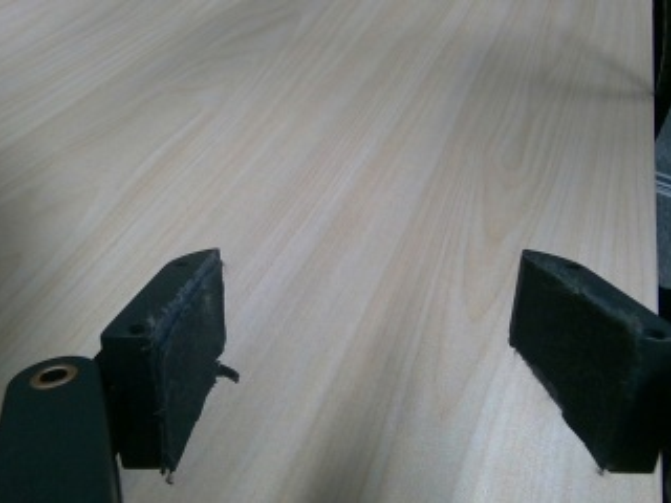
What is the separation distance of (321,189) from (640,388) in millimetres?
158

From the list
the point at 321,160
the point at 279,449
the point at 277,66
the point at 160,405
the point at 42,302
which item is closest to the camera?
the point at 160,405

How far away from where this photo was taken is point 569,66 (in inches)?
11.86

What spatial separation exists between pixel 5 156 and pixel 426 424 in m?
0.22

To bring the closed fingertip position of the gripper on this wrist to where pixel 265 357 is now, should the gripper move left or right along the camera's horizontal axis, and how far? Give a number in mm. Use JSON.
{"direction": "left", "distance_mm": 32}

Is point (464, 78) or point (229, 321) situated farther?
point (464, 78)

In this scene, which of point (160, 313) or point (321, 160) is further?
point (321, 160)

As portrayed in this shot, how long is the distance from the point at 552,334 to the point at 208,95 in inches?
8.66

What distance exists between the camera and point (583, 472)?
0.467ft

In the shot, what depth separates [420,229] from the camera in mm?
201

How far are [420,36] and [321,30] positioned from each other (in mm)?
67

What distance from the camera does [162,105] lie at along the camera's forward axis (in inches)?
9.42

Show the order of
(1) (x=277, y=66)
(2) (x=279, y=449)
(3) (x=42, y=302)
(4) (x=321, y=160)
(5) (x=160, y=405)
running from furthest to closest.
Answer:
(1) (x=277, y=66), (4) (x=321, y=160), (3) (x=42, y=302), (2) (x=279, y=449), (5) (x=160, y=405)

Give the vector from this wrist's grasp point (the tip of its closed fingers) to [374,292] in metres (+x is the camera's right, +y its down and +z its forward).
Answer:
(0.007, 0.008, 0.064)

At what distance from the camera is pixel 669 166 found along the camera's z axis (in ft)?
4.55

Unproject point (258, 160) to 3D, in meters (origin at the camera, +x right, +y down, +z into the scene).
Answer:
(-0.037, -0.044, 0.220)

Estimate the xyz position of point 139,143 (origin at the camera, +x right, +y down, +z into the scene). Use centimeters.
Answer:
(-9.6, -5.3, 22.0)

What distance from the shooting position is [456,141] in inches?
9.50

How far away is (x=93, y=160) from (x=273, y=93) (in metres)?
0.10

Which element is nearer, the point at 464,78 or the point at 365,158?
the point at 365,158

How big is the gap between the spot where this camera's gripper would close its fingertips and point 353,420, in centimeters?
5.8

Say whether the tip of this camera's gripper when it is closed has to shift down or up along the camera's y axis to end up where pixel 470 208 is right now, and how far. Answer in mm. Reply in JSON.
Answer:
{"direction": "up", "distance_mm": 27}

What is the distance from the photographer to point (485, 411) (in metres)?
0.15

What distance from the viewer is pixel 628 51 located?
1.049 feet

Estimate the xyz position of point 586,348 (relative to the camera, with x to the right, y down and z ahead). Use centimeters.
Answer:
(4.4, 1.7, 8.0)

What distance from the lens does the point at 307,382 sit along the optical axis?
6.04 inches

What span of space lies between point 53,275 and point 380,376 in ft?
0.42
